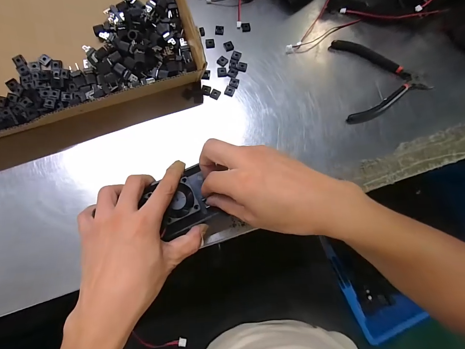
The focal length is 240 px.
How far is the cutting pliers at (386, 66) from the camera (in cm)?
35.4
